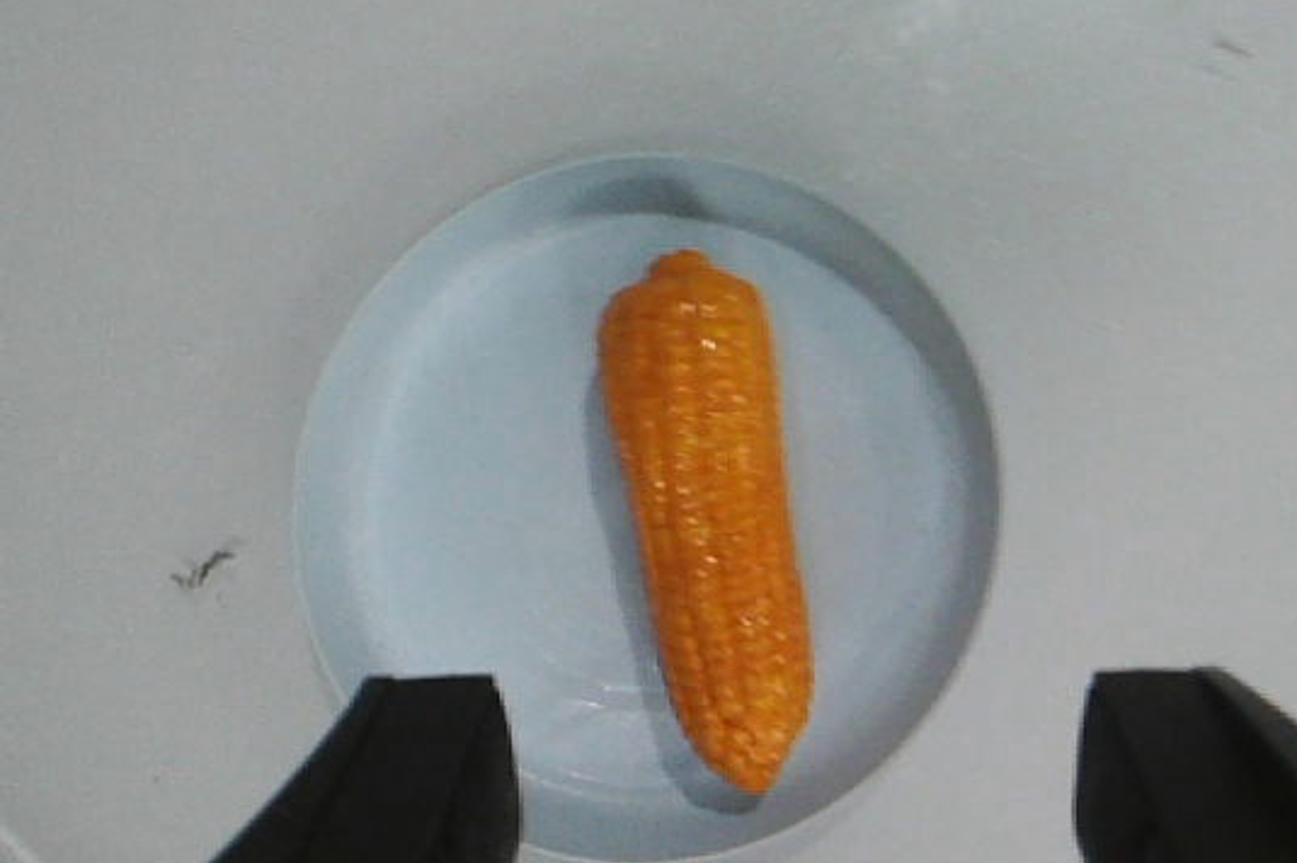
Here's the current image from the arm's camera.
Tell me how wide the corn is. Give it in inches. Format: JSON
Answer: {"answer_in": 1.5}
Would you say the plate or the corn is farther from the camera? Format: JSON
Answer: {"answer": "plate"}
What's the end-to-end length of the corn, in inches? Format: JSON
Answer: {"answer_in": 5.2}
